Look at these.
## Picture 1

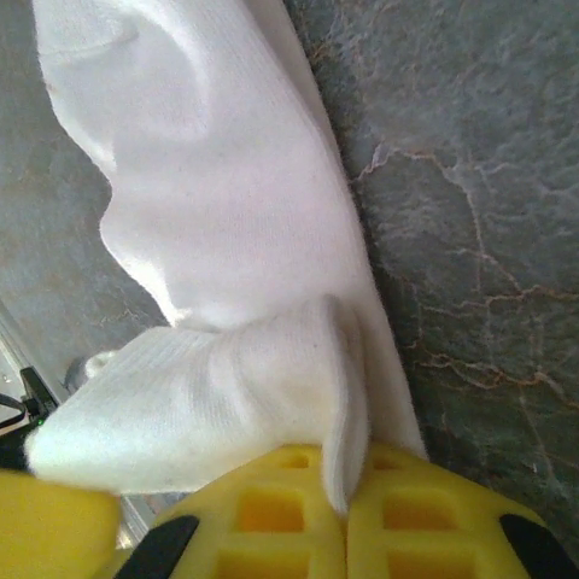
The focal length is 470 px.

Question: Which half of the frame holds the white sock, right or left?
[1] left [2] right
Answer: 1

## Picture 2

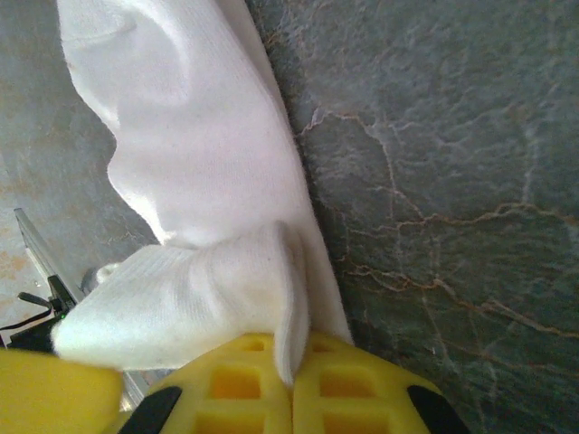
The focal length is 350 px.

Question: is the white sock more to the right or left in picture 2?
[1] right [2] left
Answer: 2

